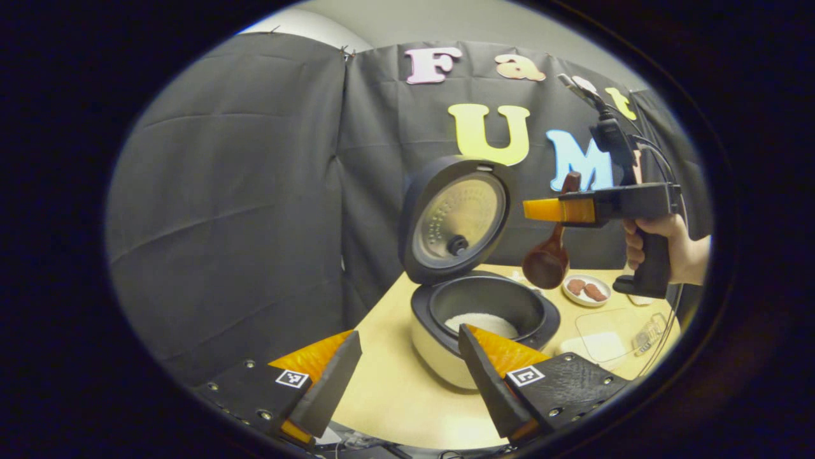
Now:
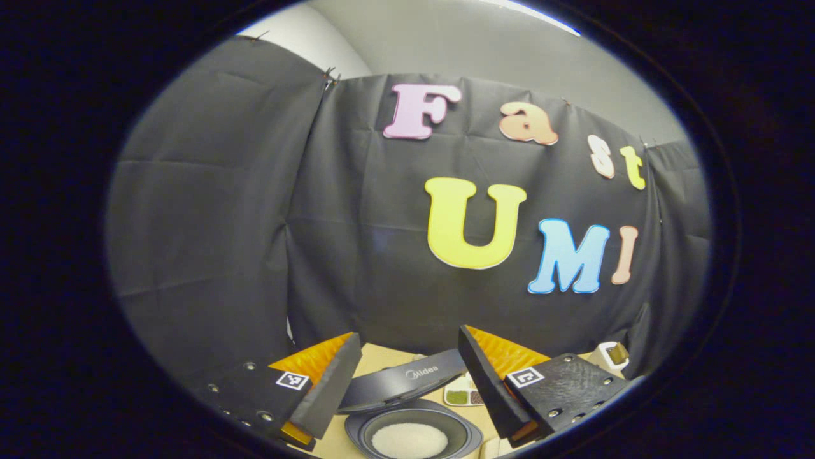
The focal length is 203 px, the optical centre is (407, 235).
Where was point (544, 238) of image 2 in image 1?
[554, 144]
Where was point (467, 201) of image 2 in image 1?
[483, 118]
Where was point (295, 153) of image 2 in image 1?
[336, 103]
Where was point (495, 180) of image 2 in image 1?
[502, 104]
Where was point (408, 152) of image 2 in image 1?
[430, 92]
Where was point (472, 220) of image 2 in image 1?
[491, 130]
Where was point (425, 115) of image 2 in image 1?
[437, 67]
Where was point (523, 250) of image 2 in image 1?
[538, 153]
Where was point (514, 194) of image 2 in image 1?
[519, 111]
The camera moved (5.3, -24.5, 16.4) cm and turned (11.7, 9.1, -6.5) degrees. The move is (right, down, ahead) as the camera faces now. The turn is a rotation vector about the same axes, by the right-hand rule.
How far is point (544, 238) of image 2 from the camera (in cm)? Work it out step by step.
Same point in image 1: (554, 144)
Lens distortion: too large to triangulate
Estimated depth ≈ 62.4 cm
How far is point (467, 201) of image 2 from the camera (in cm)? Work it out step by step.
Same point in image 1: (483, 118)
Lens distortion: too large to triangulate
Estimated depth ≈ 67.7 cm
